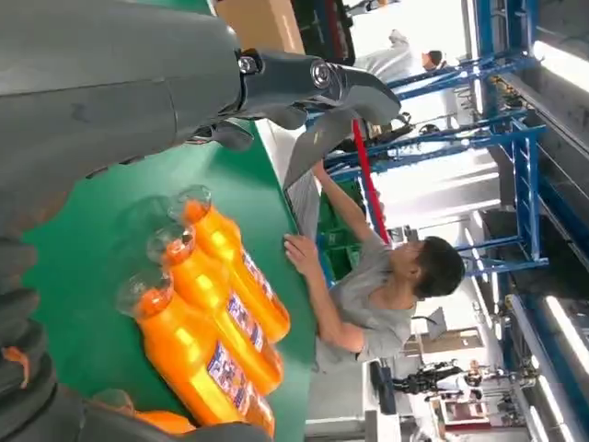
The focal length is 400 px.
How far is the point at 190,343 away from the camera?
16.11 inches

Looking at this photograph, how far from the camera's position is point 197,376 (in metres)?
0.41

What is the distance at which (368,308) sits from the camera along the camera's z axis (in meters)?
1.19

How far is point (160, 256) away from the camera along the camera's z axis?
448 mm

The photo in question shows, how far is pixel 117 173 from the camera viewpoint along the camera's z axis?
45.5cm

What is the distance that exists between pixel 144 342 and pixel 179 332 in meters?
0.04

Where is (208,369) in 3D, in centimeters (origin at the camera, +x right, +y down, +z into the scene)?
(-9.0, 15.6, 41.5)

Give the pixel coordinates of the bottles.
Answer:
(202, 341)

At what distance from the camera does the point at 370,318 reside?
117.2cm

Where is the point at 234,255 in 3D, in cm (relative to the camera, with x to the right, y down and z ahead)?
(-8.2, 4.7, 54.6)

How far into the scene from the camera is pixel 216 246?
0.53 m

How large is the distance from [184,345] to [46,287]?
0.451ft

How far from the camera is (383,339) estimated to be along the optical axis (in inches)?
45.42

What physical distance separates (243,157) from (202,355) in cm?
50.0

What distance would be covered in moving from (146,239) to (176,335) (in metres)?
0.13
